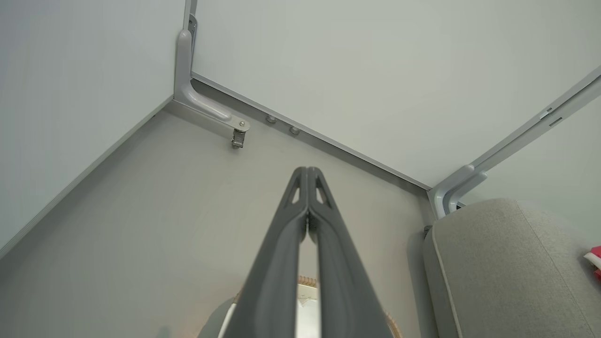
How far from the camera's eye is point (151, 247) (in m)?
0.44

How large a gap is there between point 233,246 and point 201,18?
57.0 cm

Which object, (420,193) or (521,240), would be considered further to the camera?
(420,193)

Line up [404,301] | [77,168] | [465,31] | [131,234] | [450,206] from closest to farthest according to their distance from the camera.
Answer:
1. [77,168]
2. [131,234]
3. [465,31]
4. [404,301]
5. [450,206]

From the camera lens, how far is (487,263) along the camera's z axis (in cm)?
48.1

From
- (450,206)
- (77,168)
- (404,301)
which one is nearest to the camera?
(77,168)

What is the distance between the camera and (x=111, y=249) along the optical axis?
405 mm

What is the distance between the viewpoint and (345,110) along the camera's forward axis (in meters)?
0.70

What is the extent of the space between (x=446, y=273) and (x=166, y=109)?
2.852 feet

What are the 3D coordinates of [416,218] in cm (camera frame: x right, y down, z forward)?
(42.1, 21.2, 83.4)

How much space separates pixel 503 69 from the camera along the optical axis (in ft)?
1.83

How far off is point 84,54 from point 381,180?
87.3cm

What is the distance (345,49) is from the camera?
1.908 feet

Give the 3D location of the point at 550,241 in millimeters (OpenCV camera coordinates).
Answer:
(501, 164, 433)

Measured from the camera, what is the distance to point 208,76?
2.250 ft

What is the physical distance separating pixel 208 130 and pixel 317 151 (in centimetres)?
37.3

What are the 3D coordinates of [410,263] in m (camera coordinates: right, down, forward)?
(0.332, 0.312, 0.691)

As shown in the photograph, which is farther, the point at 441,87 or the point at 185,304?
the point at 441,87

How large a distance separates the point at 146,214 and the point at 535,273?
772mm

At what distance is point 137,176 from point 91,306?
25.9cm

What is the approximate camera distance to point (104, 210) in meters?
0.44

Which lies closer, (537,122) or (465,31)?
(465,31)

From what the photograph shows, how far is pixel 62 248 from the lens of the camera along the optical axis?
374 millimetres
